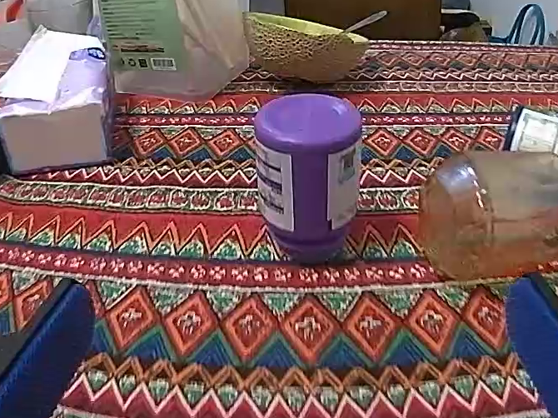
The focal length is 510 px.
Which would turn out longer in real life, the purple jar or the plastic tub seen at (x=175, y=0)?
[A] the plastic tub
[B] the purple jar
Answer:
A
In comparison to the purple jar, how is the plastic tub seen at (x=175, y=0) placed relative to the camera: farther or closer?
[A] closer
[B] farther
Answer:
B
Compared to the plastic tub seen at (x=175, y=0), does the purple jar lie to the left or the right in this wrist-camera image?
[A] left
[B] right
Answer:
B
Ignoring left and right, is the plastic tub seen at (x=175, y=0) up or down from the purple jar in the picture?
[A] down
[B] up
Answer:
B
